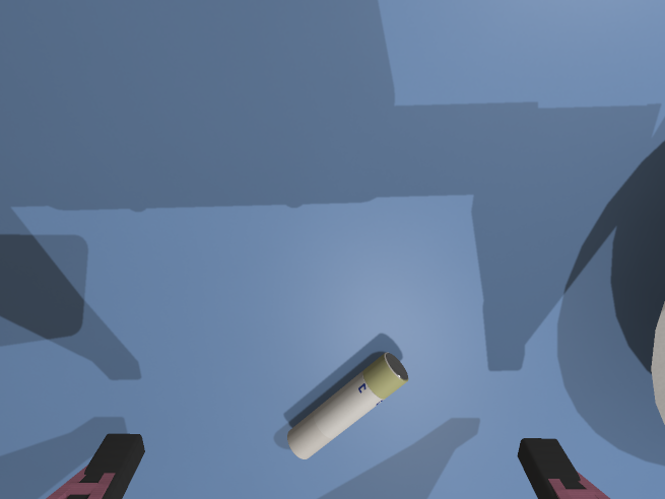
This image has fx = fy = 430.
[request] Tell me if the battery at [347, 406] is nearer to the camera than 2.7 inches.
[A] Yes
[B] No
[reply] [B]
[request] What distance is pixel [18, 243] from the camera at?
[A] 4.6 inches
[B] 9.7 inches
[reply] [A]
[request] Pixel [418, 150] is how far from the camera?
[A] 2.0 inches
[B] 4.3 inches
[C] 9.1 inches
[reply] [B]
